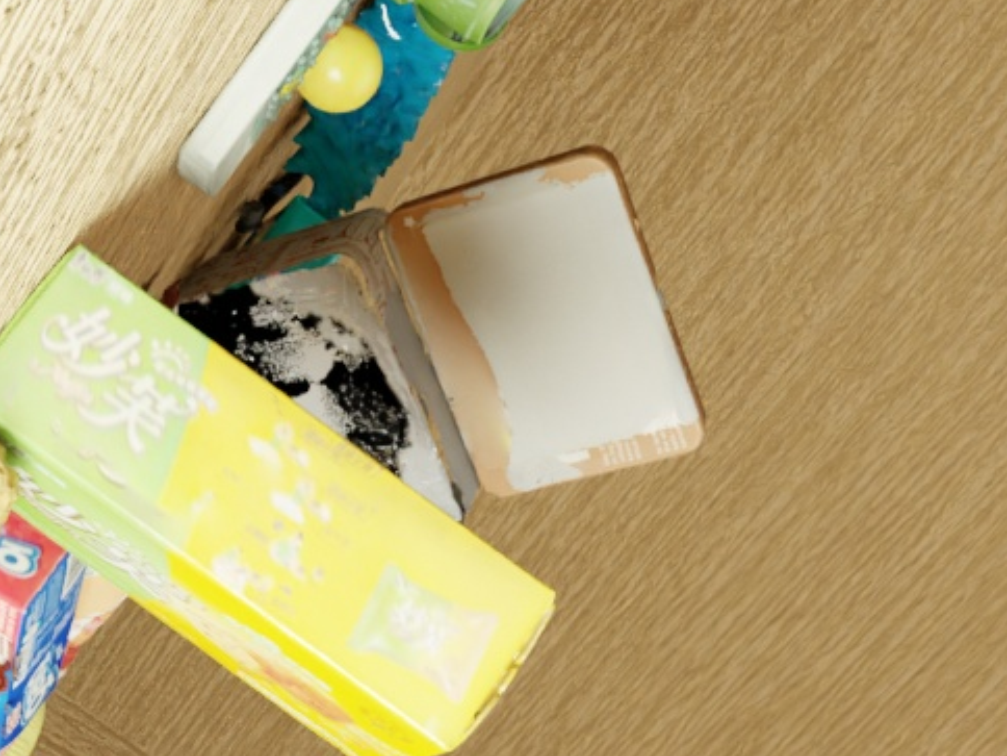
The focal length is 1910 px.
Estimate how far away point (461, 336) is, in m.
0.99
